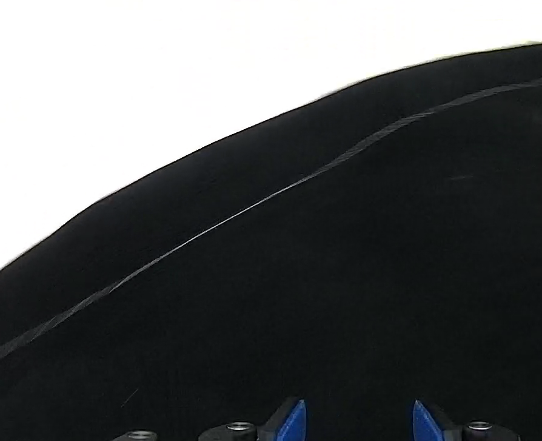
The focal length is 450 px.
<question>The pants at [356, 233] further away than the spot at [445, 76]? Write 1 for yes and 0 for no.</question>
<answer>0</answer>
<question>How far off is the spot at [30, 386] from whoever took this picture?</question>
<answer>24.1 cm.</answer>
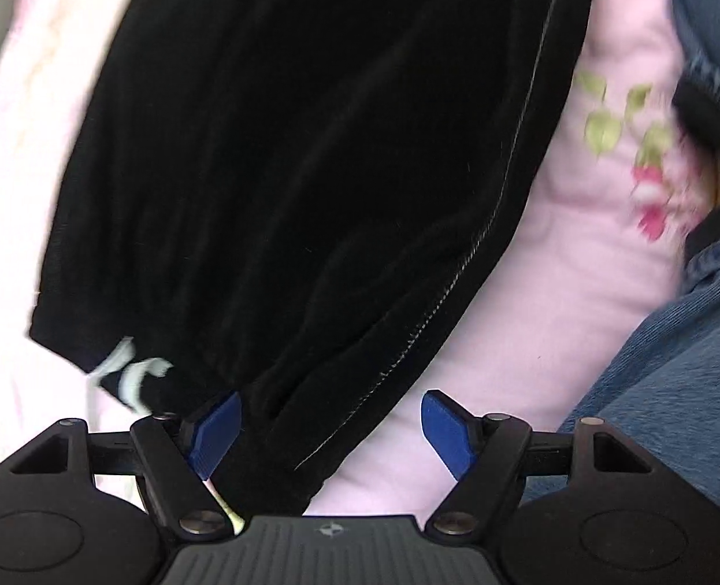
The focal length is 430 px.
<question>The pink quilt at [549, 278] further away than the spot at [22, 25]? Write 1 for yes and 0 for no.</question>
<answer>0</answer>
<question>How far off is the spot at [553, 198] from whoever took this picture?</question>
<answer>20.1 cm.</answer>
